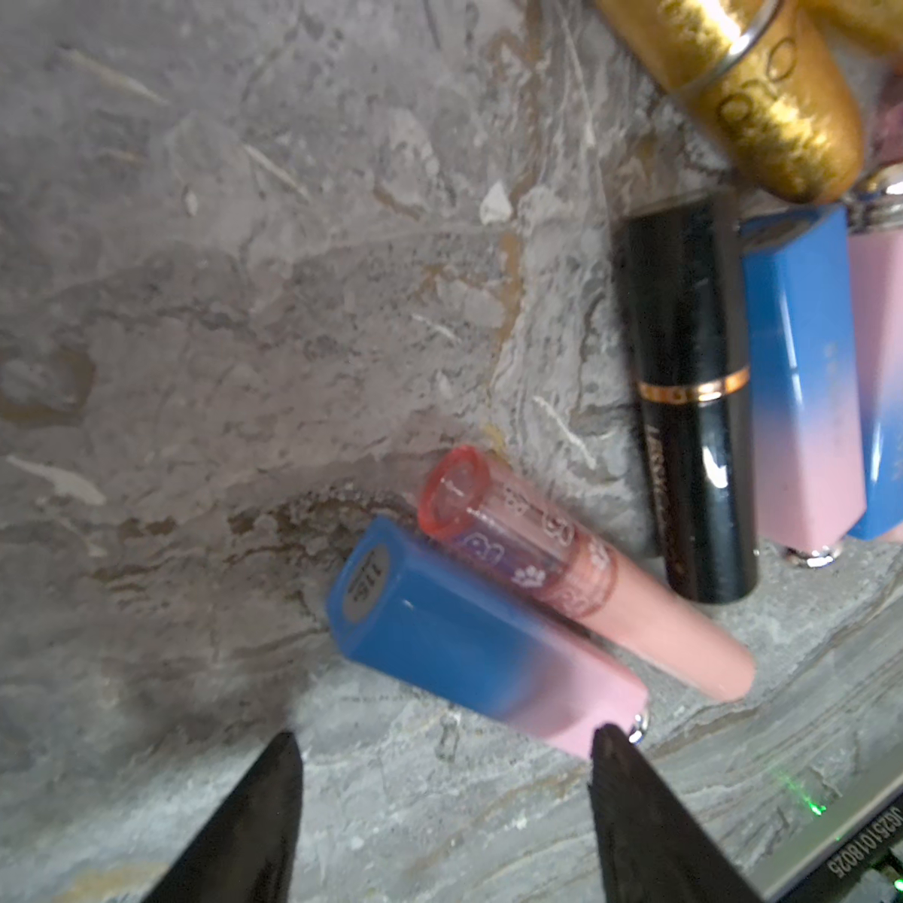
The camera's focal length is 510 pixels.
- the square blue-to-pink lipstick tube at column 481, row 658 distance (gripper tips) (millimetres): 19
